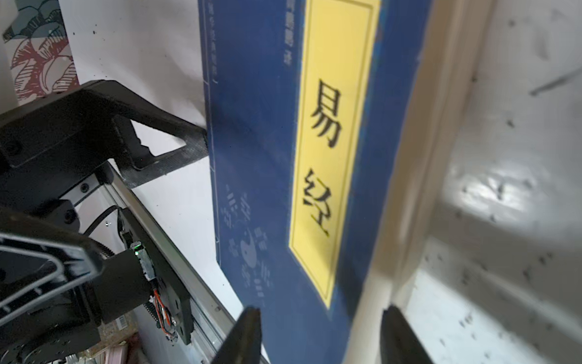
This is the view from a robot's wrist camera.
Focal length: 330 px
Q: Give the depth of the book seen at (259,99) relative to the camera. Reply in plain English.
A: Its depth is about 12.5 cm.
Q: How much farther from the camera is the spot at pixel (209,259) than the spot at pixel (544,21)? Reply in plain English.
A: I'd say 22.2 cm.
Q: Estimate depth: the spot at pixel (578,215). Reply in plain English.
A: Somewhere near 6.9 cm.
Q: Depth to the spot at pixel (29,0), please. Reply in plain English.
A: Depth: 51.2 cm.
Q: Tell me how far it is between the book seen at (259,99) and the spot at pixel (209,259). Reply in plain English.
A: 18.5 cm
